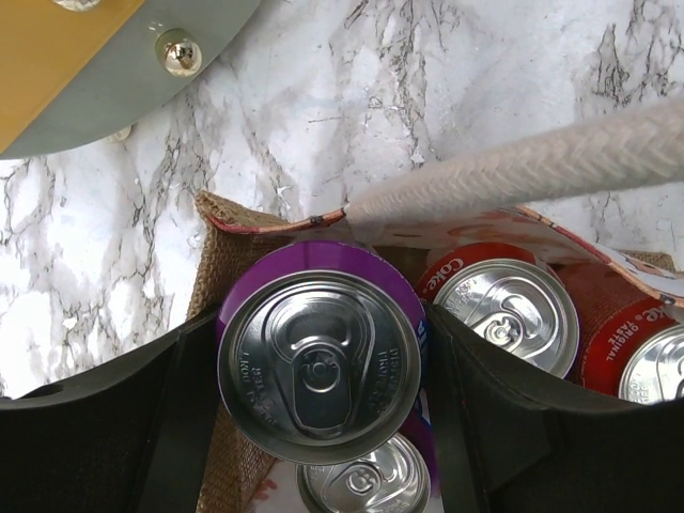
Distance of the surface at <612, 21> from the lens? Use centimeters. Reply in plain English.
Answer:
The estimated depth of the surface at <612, 21> from the camera is 24 centimetres.
Distance of the surface at <40, 335> from the lens? Use centimeters. Reply in plain English.
Answer:
The estimated depth of the surface at <40, 335> from the camera is 32 centimetres.
Distance of the surface at <165, 89> from the lens? Use centimeters. Reply in plain English.
Answer:
The estimated depth of the surface at <165, 89> from the camera is 25 centimetres.
